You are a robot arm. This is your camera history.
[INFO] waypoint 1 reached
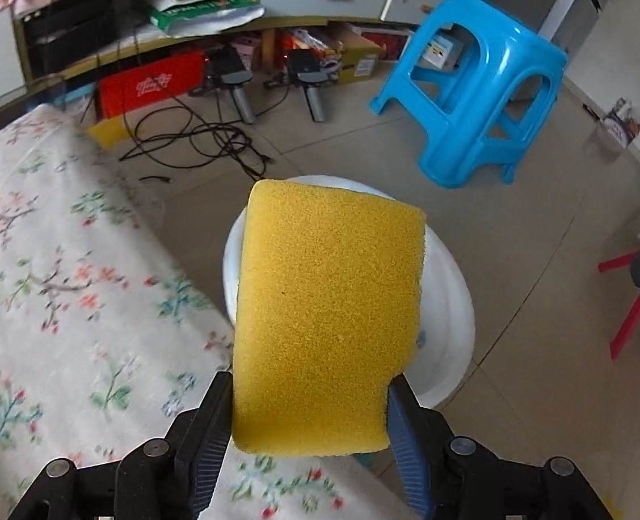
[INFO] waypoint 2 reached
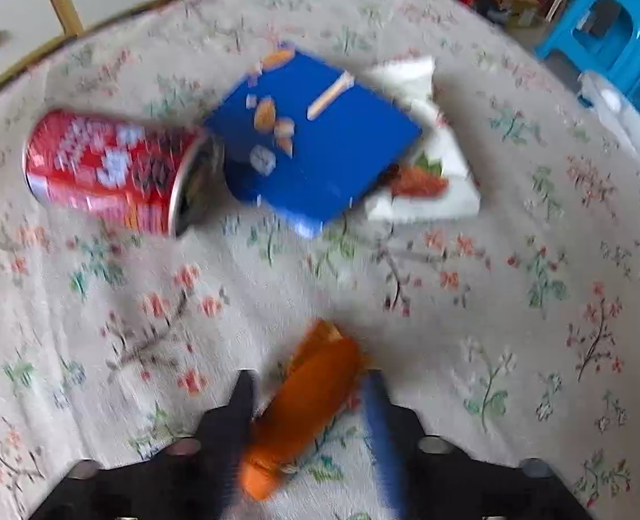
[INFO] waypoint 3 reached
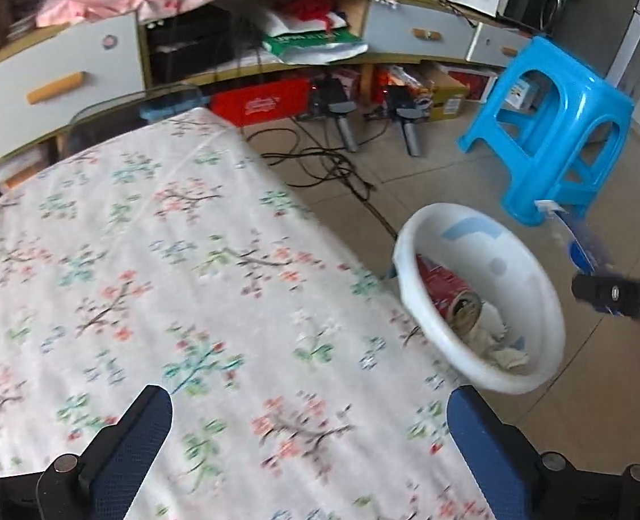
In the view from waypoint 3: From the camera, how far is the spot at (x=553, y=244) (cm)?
80.9cm.

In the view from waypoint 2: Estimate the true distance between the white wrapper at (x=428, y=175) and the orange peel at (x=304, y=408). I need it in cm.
11.2cm.

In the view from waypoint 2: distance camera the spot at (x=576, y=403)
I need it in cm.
12.7cm.

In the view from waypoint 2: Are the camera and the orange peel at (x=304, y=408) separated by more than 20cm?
No.

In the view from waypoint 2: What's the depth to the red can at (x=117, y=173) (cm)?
10.8cm.

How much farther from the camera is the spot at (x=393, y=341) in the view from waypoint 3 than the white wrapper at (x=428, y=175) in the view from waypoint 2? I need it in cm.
6.9cm.

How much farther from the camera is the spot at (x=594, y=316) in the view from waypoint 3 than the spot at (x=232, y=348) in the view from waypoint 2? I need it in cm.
55.7cm.

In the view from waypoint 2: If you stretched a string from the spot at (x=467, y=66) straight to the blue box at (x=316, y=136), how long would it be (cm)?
16.4cm.

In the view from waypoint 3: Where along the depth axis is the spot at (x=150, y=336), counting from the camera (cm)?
19.9cm.

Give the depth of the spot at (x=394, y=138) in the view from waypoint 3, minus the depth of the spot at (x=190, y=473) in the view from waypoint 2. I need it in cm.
89.7cm.

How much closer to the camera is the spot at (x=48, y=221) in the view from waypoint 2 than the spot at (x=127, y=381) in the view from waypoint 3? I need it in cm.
3.4cm.

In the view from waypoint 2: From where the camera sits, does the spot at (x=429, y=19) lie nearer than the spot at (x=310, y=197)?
No.

